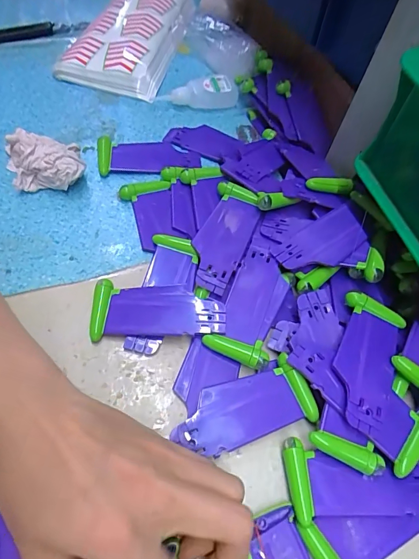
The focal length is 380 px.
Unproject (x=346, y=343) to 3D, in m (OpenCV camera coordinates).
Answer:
(0.087, 0.041, 0.241)

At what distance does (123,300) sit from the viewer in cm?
26.1

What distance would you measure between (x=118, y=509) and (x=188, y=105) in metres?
0.351

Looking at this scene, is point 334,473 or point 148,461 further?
point 334,473

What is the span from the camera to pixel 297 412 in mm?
235

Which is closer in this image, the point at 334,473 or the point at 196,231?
the point at 334,473

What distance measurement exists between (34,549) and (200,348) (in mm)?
132

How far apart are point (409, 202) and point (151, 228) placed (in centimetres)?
20.0

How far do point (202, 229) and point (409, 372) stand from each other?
169mm

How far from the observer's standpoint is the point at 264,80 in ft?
1.282

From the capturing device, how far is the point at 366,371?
0.233m

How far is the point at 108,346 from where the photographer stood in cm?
25.3

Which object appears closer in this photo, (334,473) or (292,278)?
(334,473)

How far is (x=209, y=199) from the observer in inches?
12.06

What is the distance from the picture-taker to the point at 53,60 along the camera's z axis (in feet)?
1.305

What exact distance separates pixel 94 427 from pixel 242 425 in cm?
8.7

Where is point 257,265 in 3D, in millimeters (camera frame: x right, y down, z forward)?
(35, -10, 277)

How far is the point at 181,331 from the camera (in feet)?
0.827

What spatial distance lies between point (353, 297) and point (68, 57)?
0.382 metres

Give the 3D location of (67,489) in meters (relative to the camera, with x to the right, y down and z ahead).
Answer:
(-0.063, 0.093, 0.168)

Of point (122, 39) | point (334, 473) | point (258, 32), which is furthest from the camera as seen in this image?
point (258, 32)

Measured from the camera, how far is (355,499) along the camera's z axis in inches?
8.31

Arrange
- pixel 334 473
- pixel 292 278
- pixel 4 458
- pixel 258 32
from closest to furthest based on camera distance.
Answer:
pixel 4 458, pixel 334 473, pixel 292 278, pixel 258 32
